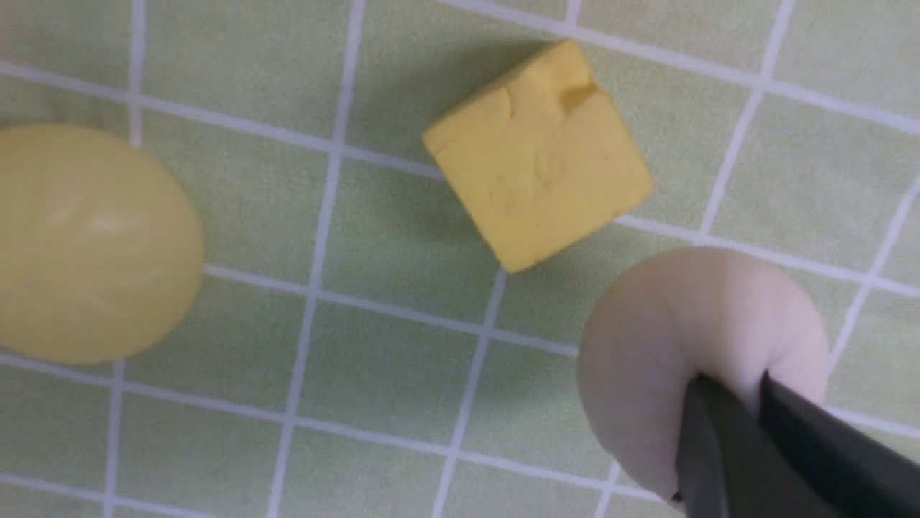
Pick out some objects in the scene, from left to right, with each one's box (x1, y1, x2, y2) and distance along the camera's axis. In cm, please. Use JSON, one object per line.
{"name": "yellow oval object", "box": [0, 124, 204, 364], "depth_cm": 14.0}
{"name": "yellow cheese block", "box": [423, 40, 653, 273], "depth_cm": 13.3}

